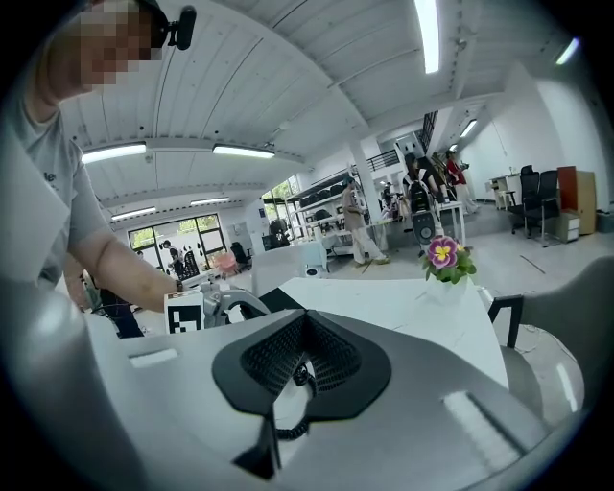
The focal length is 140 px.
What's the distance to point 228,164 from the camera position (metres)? About 2.93 metres.
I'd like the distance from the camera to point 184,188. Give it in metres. About 3.03 metres.
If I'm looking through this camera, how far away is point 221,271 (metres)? About 4.56 metres.
